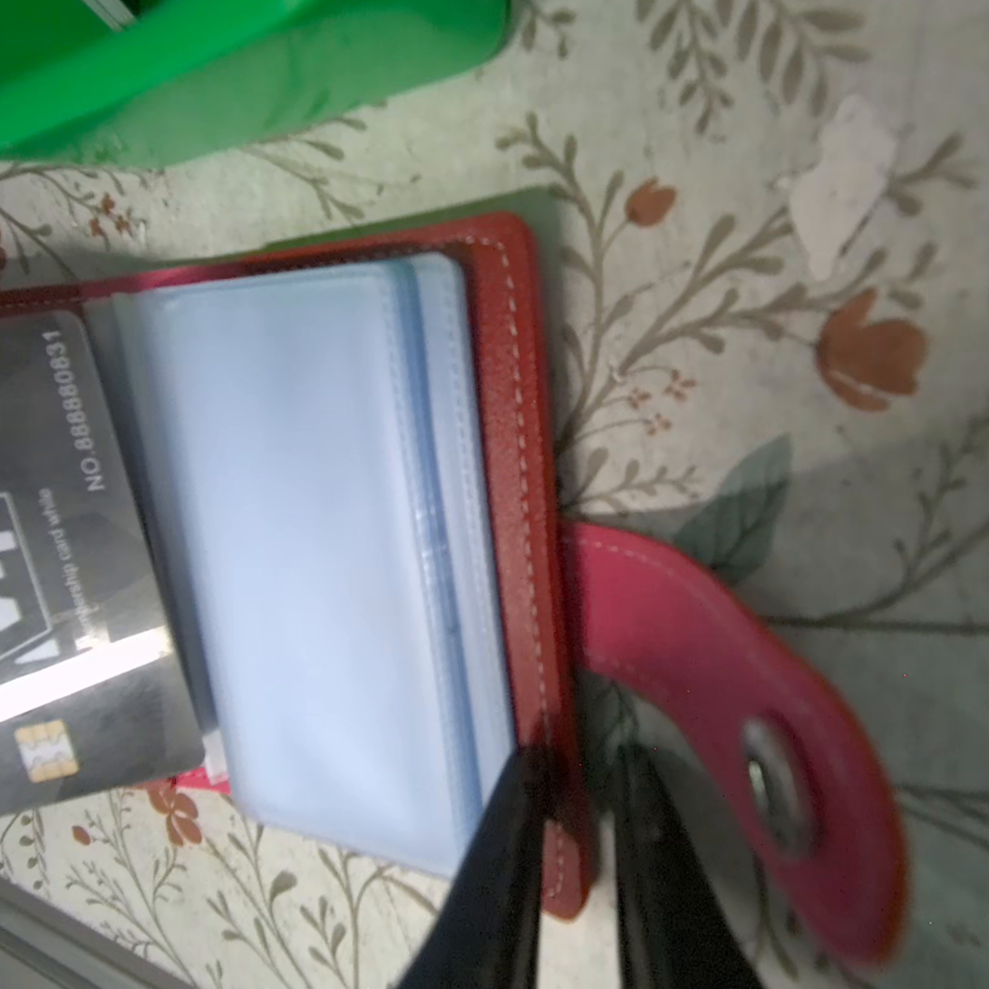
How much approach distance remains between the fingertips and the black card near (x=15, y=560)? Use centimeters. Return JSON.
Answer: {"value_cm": 2.6}
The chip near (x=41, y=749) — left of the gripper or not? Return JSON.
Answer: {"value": true}
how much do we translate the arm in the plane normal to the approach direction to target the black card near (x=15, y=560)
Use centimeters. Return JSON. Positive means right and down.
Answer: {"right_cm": -9.9, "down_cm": -2.0}
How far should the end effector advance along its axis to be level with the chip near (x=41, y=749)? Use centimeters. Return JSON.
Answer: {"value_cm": 1.7}
